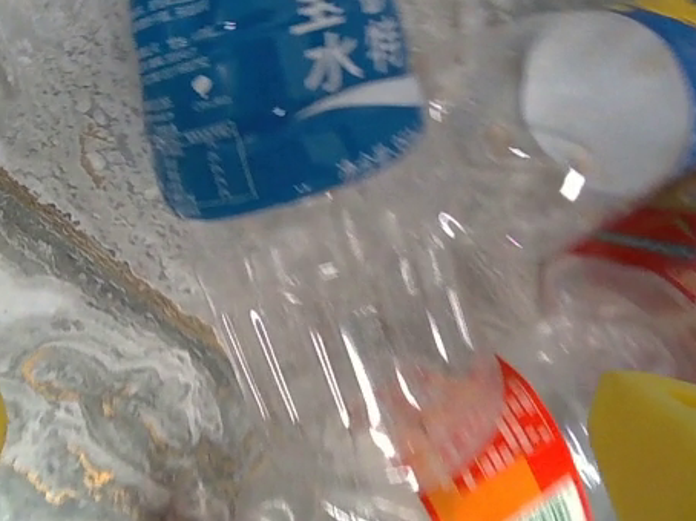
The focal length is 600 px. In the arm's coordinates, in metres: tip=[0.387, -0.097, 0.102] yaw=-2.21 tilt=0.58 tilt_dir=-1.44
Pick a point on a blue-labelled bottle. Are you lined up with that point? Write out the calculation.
Blue-labelled bottle: at (301, 163)
Where the gripper would land: (170, 292)
Gap right in the picture ≈ 0.011 m
Gap up in the picture ≈ 0.037 m
Picture right, in the arm's axes = (cos(yaw), sin(yaw)) = (cos(-2.21), sin(-2.21)) = (-0.597, -0.803)
Picture up, in the arm's axes = (-sin(yaw), cos(yaw)) = (0.803, -0.597)
Move = gap right × picture right + gap up × picture up = 0.011 × (-0.597, -0.803) + 0.037 × (0.803, -0.597) = (0.023, -0.031) m
Target = tip + move = (0.387, -0.097) + (0.023, -0.031) = (0.410, -0.128) m
Length of the move = √(0.023² + (-0.031)²) = 0.039 m
Lined up (within 0.02 m)? 0.039 ≥ 0.02, so no
